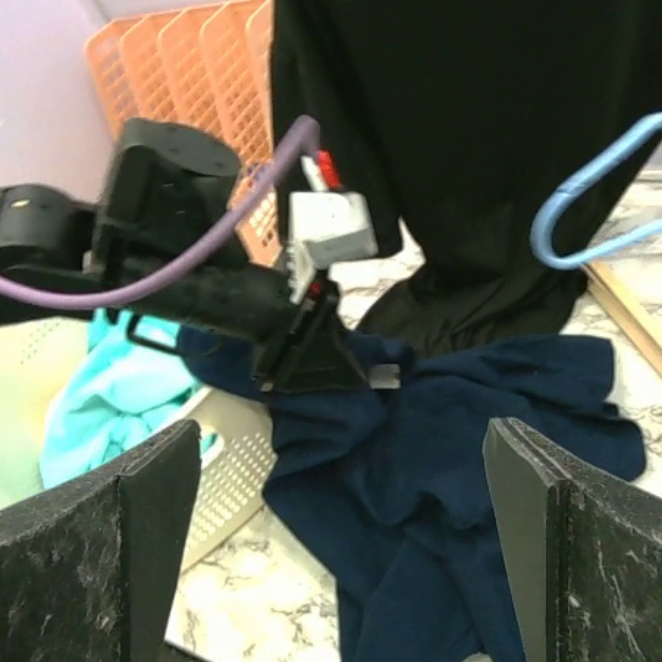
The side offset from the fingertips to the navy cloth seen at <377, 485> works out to 17 millimetres to the right.
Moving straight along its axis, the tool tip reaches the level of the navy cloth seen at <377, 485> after 162 millimetres.
